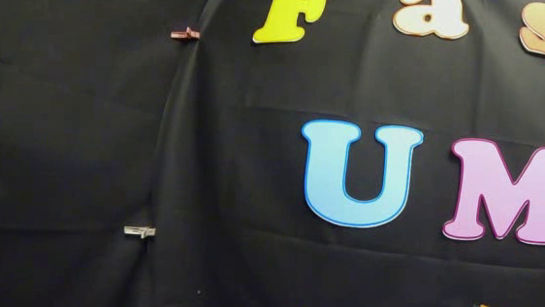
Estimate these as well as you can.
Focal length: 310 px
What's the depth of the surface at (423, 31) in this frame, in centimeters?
approximately 80.7 centimeters
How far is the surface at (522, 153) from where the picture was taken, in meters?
approximately 0.636 meters
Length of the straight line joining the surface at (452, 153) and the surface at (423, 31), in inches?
approximately 17.5 inches
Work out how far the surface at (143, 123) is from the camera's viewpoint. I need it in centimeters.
approximately 94.1 centimeters
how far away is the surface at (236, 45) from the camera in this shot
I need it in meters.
approximately 1.047 meters
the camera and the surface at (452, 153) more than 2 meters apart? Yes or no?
no
